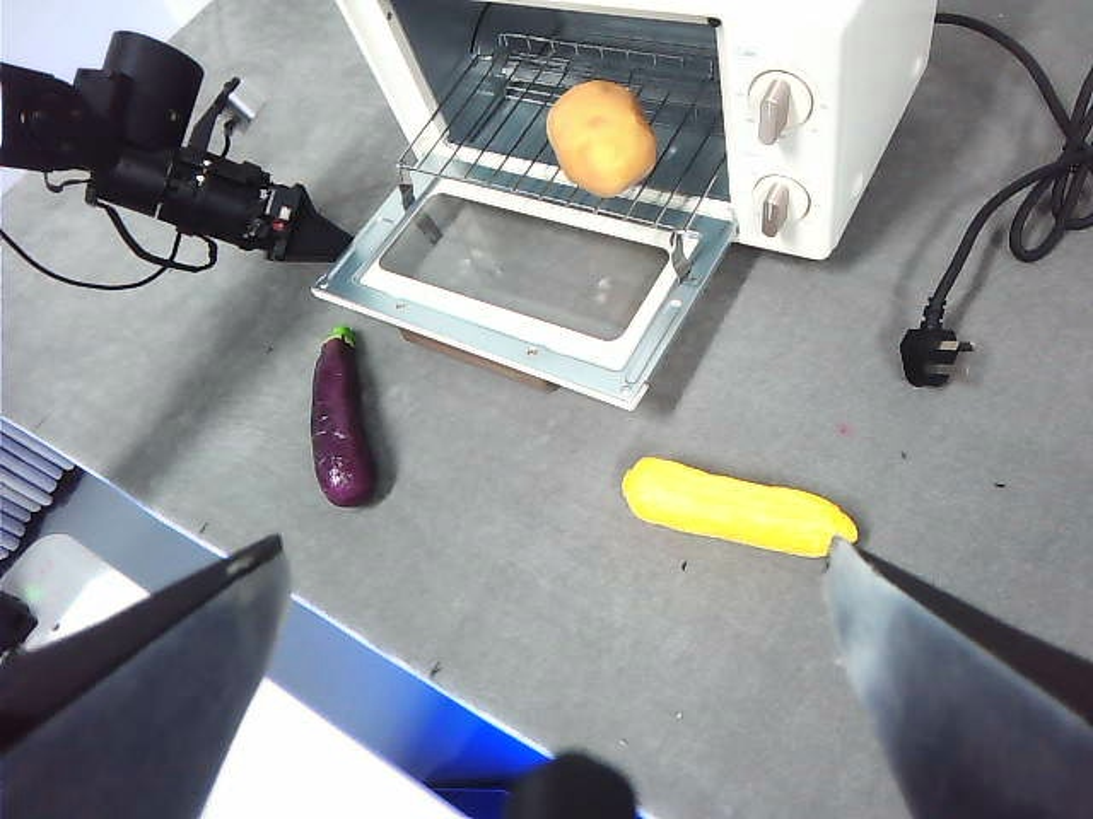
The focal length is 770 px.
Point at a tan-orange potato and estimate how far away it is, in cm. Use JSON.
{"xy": [602, 137], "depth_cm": 47.9}
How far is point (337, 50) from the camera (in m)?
0.85
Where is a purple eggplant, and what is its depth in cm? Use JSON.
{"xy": [339, 451], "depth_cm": 52.2}
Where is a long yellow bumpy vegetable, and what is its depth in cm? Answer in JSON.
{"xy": [779, 519], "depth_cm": 42.9}
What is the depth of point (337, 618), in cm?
49.6
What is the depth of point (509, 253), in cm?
63.4
